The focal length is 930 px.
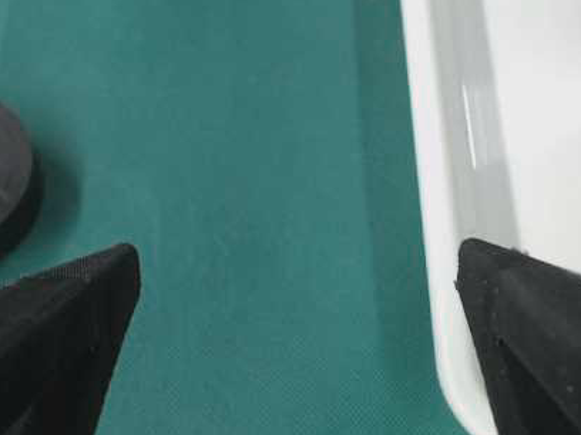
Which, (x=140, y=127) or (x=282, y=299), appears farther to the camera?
(x=140, y=127)

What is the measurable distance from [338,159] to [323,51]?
0.162 ft

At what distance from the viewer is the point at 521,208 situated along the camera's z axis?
1.060ft

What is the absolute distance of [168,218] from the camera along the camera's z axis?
0.32 metres

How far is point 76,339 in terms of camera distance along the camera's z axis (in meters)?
0.13

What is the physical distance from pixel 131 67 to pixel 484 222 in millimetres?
143

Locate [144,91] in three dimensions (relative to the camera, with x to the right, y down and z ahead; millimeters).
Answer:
(-54, -47, 346)

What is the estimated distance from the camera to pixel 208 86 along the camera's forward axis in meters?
0.35

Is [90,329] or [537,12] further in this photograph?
[537,12]

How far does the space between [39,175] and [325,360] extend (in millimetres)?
116

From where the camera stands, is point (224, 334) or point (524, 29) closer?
point (224, 334)

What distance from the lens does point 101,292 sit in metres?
0.14

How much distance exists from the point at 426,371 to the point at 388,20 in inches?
5.72

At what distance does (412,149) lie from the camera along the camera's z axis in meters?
0.34

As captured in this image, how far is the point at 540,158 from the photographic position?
1.094ft

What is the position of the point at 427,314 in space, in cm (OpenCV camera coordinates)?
(4.5, 3.2, 30.5)

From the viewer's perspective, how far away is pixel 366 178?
0.33 meters

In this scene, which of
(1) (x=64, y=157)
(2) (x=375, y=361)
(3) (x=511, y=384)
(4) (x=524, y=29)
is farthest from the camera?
(4) (x=524, y=29)

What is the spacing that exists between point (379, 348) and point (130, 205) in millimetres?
99

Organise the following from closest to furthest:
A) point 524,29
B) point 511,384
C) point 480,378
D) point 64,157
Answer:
point 511,384
point 480,378
point 64,157
point 524,29

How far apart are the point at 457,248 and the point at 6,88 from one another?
0.18 metres

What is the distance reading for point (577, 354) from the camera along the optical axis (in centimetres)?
9.9

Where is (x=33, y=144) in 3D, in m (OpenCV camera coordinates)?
(-0.092, -0.026, 0.333)
